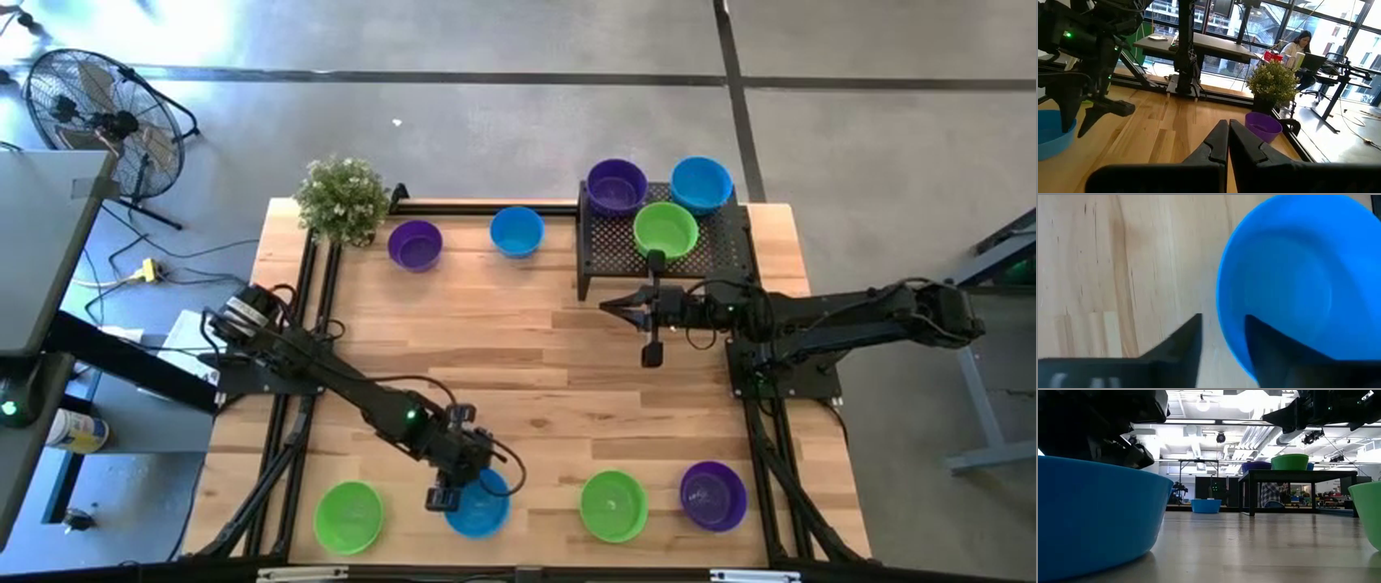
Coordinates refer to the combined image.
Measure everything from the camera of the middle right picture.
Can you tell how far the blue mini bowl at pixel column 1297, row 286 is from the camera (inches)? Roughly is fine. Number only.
5
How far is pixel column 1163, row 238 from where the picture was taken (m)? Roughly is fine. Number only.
0.12
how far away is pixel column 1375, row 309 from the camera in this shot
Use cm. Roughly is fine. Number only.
11
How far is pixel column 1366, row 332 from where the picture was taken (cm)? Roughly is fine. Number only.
11
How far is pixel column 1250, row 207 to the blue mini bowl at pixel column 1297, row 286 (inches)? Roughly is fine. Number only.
3
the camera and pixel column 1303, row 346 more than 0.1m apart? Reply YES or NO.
NO
